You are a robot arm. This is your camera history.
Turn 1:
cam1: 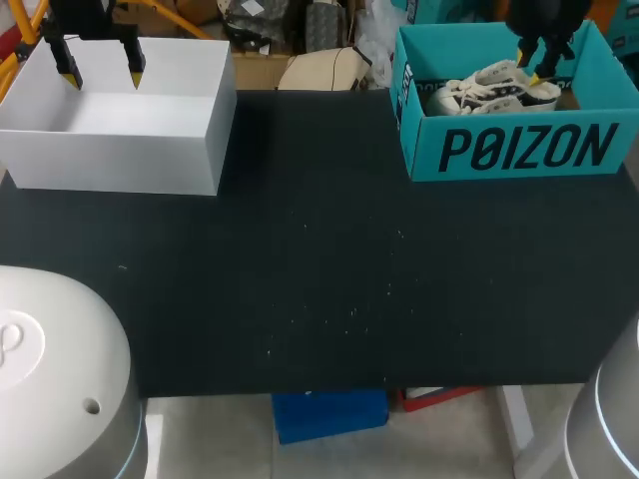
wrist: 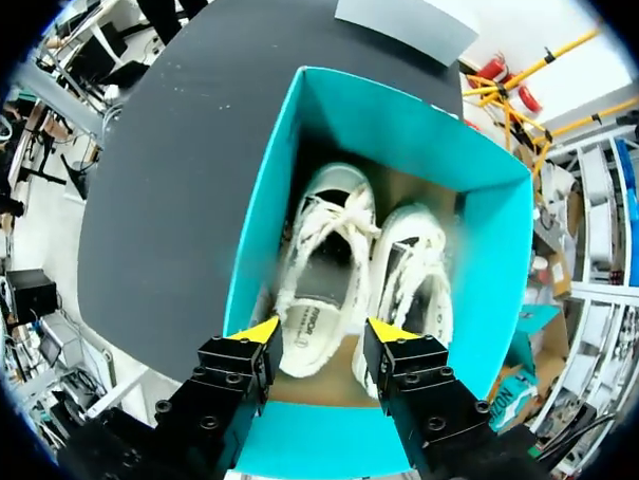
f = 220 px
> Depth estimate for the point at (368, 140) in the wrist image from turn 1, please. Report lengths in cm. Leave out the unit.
24.8
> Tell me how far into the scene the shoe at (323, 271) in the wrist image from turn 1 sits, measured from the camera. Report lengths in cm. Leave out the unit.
21.9
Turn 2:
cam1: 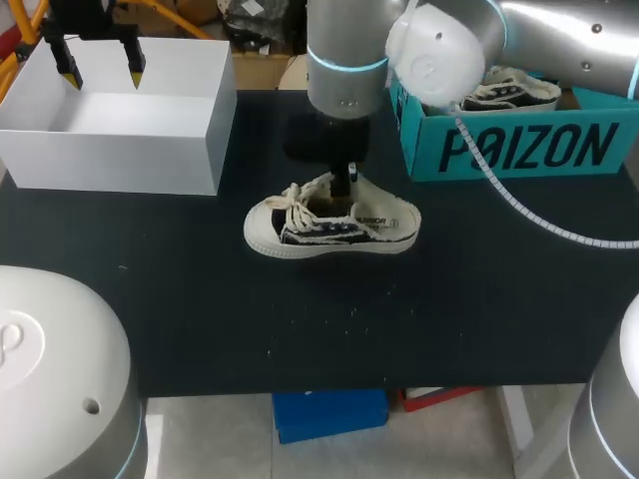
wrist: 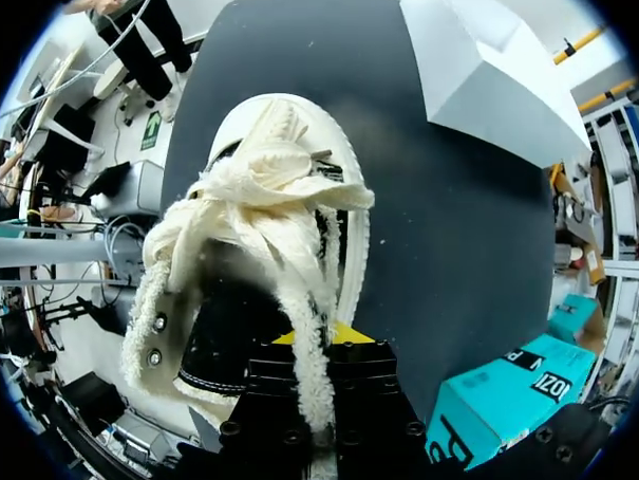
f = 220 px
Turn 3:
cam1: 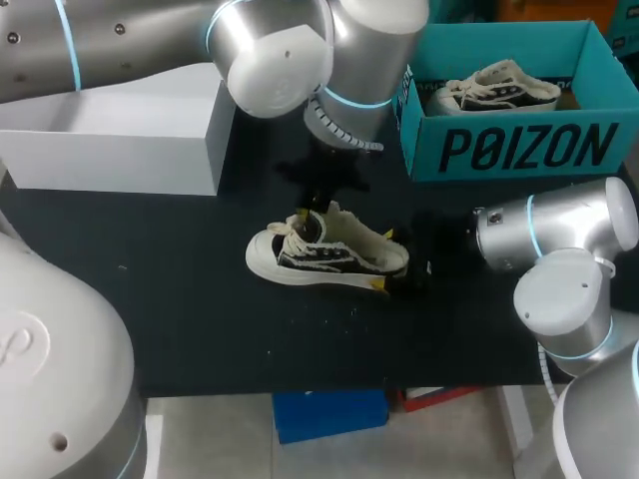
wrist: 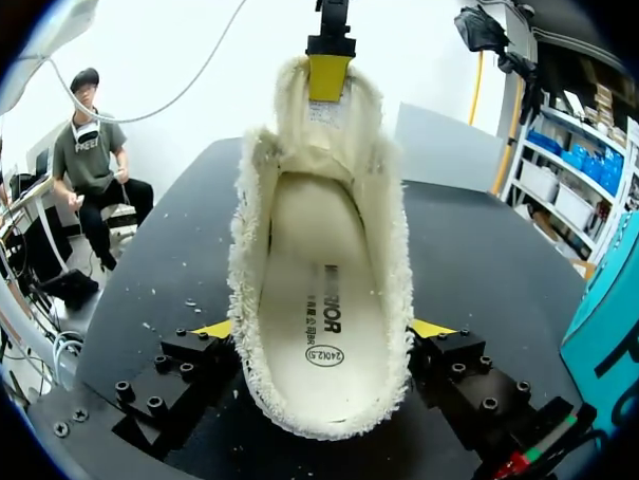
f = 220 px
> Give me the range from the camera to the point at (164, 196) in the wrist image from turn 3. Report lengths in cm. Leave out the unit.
26.7
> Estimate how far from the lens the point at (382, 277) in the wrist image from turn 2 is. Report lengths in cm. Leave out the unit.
24.7
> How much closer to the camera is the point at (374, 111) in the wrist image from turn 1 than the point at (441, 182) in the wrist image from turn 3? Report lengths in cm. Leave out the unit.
20.7
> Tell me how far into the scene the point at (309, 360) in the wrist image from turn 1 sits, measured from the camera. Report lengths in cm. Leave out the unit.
24.5
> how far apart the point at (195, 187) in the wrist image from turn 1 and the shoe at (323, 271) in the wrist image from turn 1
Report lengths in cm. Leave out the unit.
22.0
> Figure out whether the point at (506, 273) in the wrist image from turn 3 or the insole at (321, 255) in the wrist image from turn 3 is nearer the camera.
insole at (321, 255) in the wrist image from turn 3
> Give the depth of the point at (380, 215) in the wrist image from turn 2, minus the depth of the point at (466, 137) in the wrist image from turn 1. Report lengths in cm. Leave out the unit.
7.3
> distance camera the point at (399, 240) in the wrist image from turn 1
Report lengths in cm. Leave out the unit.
25.5
